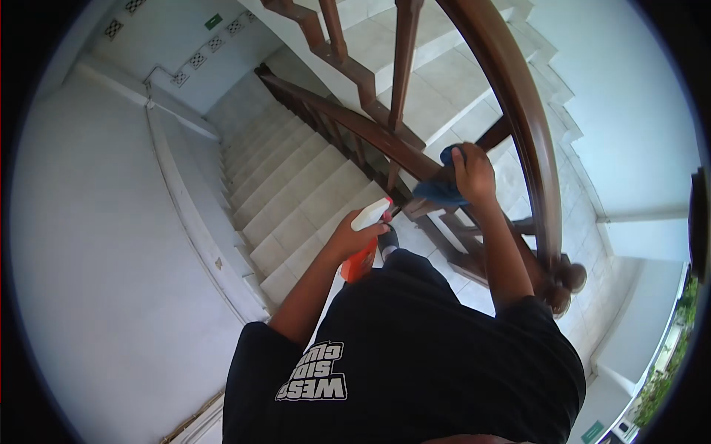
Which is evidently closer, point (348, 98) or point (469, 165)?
point (469, 165)

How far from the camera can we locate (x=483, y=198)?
0.382 metres

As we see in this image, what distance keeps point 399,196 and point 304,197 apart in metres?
0.863

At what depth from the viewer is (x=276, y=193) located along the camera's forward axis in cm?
203.7

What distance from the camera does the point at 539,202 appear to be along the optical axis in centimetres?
39.0

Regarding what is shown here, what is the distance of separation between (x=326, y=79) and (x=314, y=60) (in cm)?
11.7

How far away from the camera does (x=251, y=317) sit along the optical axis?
1.378 metres

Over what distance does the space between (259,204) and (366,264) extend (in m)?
1.877

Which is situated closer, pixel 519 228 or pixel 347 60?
pixel 519 228

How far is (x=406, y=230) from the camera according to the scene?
1.392m

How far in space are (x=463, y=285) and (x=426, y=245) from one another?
361mm

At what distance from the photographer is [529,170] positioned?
357 mm

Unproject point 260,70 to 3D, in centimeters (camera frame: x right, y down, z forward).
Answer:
(-122.2, -192.7, 215.6)

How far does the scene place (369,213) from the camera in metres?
0.431

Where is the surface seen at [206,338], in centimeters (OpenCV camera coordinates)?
(-94.9, 70.2, 104.8)

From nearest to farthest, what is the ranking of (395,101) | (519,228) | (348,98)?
(519,228) → (395,101) → (348,98)

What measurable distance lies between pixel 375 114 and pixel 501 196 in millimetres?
863

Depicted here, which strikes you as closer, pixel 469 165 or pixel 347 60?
pixel 469 165

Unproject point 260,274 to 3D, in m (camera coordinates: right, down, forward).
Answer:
(-0.833, 0.422, 1.783)

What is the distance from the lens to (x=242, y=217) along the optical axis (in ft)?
6.802

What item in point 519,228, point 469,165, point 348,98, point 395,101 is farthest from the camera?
point 348,98

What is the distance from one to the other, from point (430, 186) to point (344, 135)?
4.490 ft

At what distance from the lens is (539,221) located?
42.9cm
